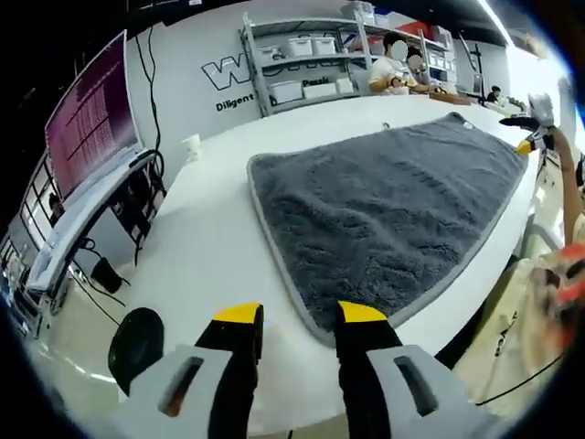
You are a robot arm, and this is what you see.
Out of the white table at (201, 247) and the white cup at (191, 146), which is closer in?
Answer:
the white table
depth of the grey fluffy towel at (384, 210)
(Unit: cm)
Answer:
18.8 cm
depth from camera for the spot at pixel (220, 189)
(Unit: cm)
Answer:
33.3 cm
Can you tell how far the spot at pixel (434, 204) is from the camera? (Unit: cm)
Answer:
17.9 cm
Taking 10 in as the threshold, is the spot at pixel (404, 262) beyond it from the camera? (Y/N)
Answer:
N
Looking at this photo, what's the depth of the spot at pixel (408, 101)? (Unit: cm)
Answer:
80.7 cm
